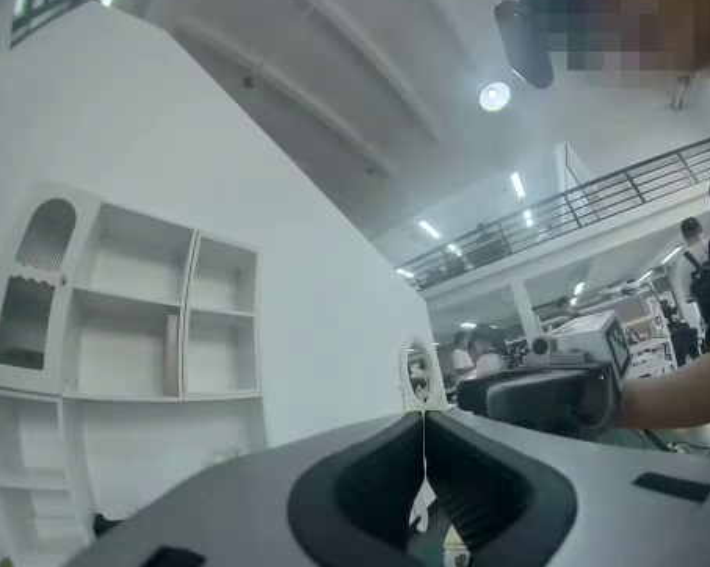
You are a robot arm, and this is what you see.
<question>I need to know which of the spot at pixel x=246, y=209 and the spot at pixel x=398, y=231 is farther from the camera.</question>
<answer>the spot at pixel x=398, y=231</answer>
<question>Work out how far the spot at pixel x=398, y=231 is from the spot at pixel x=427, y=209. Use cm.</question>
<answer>about 78 cm</answer>
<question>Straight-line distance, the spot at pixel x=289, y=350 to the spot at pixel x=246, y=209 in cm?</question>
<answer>about 86 cm</answer>
